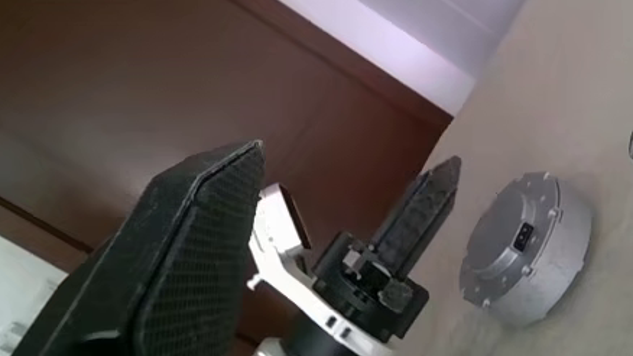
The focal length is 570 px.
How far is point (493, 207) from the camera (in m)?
0.384
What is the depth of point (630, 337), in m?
0.255
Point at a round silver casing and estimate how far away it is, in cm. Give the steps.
Location: (528, 242)
Opposite edges: (485, 308), (569, 187)
Size in the image = sqrt((569 - 485)**2 + (308 - 187)**2) = 147 px
True size ~ 8.6 cm
Depth = focal length * true size / size in the image = 570 * 8.6 / 147 = 33.3 cm
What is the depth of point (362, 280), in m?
0.309
